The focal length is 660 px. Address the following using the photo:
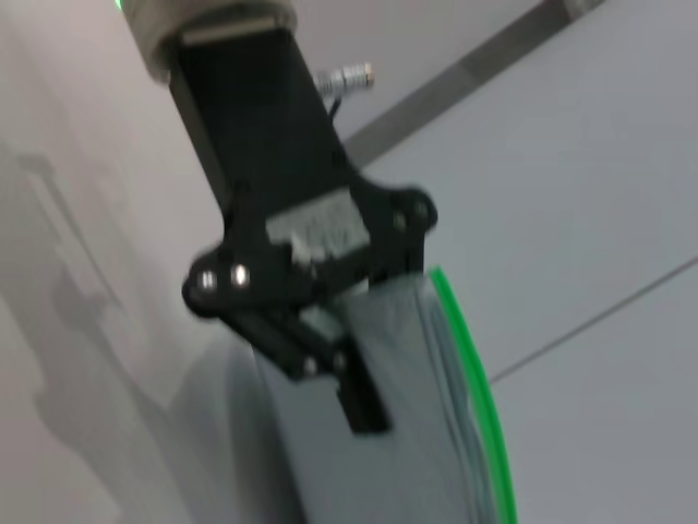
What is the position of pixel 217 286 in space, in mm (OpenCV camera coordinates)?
(-40, 7, 188)

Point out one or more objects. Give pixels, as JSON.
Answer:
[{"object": "bag", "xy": [414, 448]}]

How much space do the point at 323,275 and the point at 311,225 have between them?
1.6cm

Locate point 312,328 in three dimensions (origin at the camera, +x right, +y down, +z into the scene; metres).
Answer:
(-0.014, 0.020, 0.203)

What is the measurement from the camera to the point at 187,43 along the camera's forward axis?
215mm

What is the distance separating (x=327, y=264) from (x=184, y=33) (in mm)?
89

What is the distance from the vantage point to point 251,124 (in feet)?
0.691

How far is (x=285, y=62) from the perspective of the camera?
221 mm

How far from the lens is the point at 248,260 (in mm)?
193

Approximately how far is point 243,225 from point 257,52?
0.063 metres

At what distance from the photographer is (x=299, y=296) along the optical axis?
193mm

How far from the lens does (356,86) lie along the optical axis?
0.230 metres

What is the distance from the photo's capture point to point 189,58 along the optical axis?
0.214 m

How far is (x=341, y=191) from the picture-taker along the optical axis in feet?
0.679

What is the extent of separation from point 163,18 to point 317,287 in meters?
0.099
